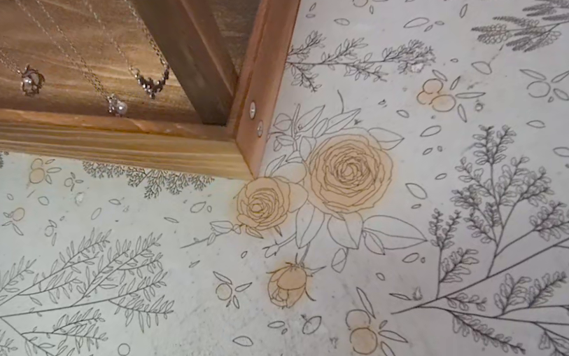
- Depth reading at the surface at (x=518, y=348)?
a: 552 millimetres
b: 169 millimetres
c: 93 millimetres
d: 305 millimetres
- b
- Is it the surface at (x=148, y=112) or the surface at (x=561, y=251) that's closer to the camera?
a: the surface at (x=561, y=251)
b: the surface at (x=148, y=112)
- a
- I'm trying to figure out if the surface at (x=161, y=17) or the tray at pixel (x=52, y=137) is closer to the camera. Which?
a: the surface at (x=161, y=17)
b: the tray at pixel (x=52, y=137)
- a
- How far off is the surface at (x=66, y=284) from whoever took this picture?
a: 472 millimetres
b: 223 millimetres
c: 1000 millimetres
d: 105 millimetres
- b
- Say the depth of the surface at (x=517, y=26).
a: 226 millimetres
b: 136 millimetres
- a
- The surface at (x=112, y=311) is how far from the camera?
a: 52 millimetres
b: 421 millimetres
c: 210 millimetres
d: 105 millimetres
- c
